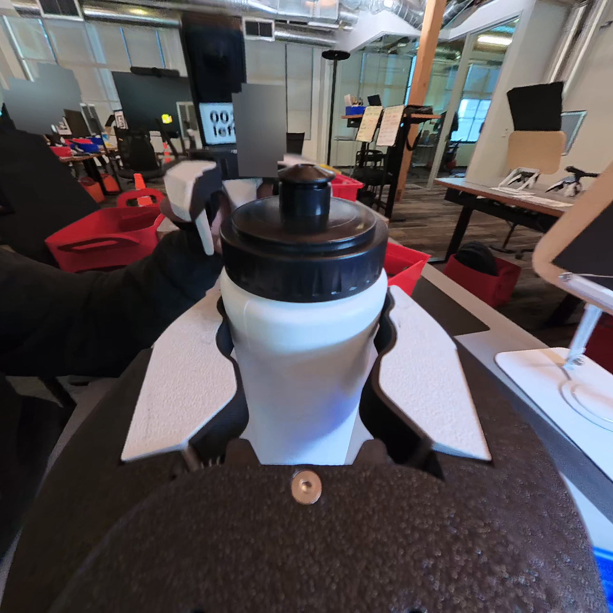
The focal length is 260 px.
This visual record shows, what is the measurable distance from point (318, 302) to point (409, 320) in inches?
1.56

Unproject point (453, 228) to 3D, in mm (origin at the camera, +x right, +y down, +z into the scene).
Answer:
(1966, -1037, 3431)

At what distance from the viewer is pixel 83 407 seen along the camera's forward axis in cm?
34.0

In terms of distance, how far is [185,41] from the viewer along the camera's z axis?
0.181 m

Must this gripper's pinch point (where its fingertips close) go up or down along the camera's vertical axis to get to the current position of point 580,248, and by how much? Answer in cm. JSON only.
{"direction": "up", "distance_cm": 6.8}

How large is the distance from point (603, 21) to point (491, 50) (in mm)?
1399

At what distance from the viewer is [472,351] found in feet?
1.483

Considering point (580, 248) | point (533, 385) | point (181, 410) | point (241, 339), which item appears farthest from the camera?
point (533, 385)

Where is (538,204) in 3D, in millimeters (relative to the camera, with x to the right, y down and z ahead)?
(1274, -560, 1411)

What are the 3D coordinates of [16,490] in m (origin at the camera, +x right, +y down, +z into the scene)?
(-0.277, 0.175, 0.245)

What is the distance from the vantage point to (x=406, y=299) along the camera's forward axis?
0.373 ft

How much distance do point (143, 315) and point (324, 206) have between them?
1.042 feet

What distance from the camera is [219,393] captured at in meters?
0.072

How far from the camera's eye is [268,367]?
0.338 feet

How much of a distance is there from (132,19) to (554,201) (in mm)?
7228

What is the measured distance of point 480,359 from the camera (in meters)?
0.435

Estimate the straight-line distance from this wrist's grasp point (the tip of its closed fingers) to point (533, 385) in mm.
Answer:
440

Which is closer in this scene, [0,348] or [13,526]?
[13,526]

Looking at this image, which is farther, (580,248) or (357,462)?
(580,248)

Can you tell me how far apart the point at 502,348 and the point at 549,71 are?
18.319 ft

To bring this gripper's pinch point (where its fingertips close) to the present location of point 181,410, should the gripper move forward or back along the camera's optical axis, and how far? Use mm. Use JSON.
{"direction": "back", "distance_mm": 76}

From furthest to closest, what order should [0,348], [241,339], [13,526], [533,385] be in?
[533,385] > [0,348] > [13,526] > [241,339]

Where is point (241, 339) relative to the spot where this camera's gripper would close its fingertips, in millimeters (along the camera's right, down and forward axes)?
(-25, 22, -42)

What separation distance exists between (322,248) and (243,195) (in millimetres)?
169

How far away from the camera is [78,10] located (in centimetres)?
442.4

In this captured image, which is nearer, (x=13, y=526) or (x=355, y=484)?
(x=355, y=484)

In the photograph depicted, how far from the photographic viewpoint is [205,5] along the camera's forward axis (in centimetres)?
436.2
